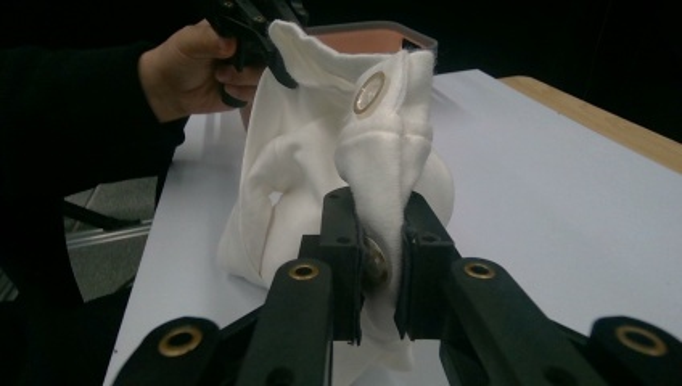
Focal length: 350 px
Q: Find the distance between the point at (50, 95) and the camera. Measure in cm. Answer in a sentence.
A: The depth of the point at (50, 95) is 31.2 cm.
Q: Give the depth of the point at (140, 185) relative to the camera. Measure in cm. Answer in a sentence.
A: The distance from the camera to the point at (140, 185) is 154.5 cm.
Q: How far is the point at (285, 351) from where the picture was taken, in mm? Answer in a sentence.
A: The range from the camera to the point at (285, 351) is 50 mm.
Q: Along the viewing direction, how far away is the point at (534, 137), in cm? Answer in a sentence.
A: From the viewpoint of this photo, the point at (534, 137) is 41.3 cm away.
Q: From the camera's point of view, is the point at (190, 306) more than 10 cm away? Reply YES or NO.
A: YES
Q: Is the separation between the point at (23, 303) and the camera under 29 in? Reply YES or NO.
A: YES
